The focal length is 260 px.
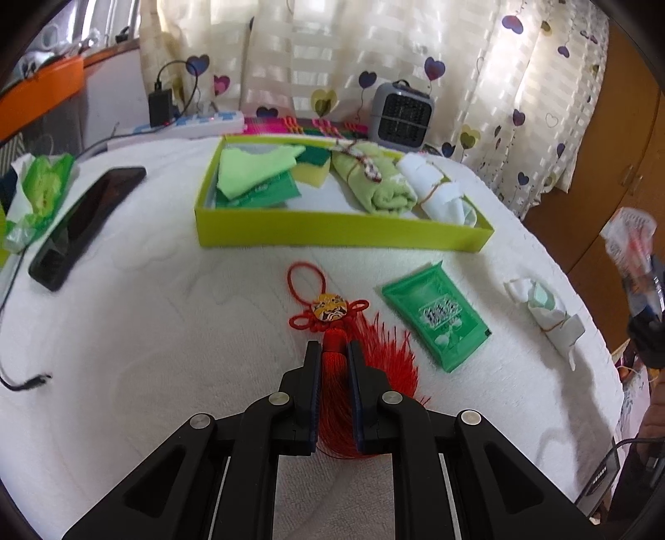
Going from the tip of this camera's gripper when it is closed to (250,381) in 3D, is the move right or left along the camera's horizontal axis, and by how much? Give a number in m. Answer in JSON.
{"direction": "left", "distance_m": 0.044}

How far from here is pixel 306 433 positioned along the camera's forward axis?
0.219ft

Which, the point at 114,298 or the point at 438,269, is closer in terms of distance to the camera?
the point at 114,298

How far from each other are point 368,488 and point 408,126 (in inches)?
20.00

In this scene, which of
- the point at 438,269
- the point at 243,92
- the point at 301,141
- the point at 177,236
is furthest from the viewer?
the point at 243,92

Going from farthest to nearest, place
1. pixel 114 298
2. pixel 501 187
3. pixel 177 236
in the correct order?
pixel 501 187
pixel 177 236
pixel 114 298

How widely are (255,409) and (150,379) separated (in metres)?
0.09

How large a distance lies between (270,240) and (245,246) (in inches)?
0.77

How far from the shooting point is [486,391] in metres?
0.15

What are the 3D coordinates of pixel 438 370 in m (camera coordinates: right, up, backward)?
(0.071, -0.059, -0.153)

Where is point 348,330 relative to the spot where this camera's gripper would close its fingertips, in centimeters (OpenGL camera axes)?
(0.9, 0.9, -0.3)

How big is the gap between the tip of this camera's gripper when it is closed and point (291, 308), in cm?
4.4

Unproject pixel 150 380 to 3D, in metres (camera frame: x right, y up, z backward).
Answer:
(-0.101, -0.055, -0.109)

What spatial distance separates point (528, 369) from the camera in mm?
166

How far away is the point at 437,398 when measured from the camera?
0.460 feet

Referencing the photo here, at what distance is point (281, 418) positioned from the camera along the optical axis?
72mm

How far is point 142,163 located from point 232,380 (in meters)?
0.30

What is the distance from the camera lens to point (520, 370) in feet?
0.54

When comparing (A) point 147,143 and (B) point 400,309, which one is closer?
(B) point 400,309

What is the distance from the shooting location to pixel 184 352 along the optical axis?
125mm

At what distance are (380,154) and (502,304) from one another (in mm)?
200

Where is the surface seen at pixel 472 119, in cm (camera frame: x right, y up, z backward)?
(39.7, 46.1, -53.5)

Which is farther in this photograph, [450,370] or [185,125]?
[185,125]

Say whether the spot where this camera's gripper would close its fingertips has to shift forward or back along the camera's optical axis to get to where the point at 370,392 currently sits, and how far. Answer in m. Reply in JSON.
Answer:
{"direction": "back", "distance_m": 0.050}

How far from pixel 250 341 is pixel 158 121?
42.2cm

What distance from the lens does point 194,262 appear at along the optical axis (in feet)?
0.55

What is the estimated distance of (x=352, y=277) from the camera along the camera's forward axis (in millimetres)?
190
